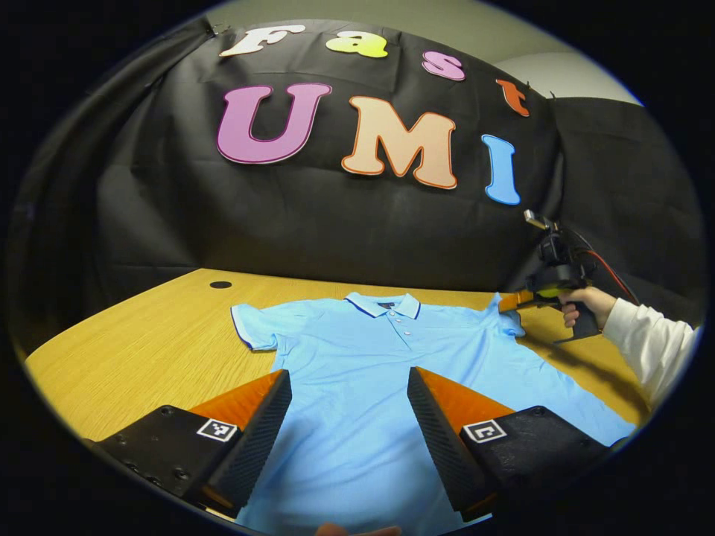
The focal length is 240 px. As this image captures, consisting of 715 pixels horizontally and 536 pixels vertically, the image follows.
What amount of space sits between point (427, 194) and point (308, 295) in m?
0.431

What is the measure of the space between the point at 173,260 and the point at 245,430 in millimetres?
689

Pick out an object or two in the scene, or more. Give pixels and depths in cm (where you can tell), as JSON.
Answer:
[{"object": "light blue polo shirt", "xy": [390, 357], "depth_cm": 28.1}, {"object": "wooden table", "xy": [137, 351]}]

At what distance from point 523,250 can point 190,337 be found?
2.961 ft

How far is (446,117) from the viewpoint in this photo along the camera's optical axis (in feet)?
1.827

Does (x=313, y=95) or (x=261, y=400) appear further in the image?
(x=313, y=95)

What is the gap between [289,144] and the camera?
51.8cm

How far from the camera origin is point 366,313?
1.413 feet

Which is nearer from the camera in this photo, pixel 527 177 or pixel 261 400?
pixel 261 400

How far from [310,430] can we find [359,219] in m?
0.541

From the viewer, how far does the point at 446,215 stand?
2.038 ft

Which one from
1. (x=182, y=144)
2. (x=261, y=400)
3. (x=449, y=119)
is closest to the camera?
(x=261, y=400)

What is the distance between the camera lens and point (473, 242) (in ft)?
2.131

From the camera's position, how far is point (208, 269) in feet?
1.927

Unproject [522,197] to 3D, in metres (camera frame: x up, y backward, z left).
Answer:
(0.270, -0.623, -0.549)

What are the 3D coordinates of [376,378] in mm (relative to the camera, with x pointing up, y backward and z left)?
(-137, -234, -21)

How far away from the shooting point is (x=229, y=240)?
57.2 centimetres

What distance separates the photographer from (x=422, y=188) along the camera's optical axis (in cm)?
59.7
